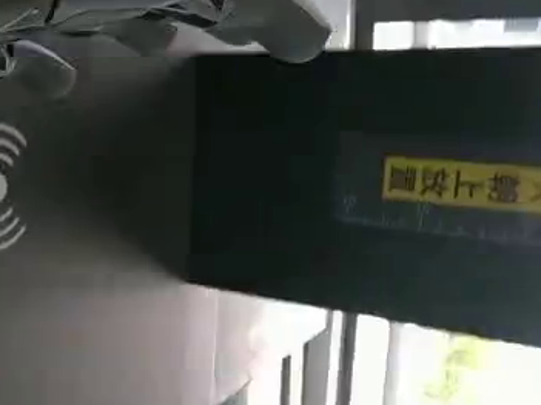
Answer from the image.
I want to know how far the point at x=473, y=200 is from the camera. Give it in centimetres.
around 33.2 centimetres
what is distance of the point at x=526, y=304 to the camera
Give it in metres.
around 0.327 metres
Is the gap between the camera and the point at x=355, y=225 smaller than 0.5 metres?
yes
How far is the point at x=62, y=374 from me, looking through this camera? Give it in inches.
around 11.7 inches
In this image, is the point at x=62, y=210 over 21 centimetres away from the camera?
yes
